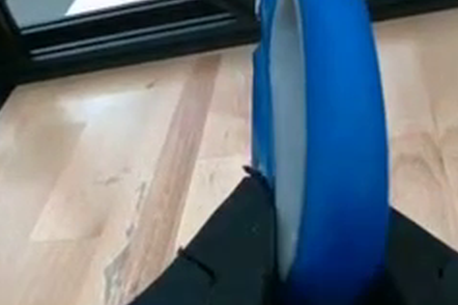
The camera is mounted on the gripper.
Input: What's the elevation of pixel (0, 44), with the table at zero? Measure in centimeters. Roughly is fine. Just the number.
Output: 4
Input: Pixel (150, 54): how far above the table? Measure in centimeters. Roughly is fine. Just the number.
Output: 0
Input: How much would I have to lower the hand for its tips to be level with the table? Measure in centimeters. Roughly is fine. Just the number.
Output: 16
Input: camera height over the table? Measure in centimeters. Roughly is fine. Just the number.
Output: 24
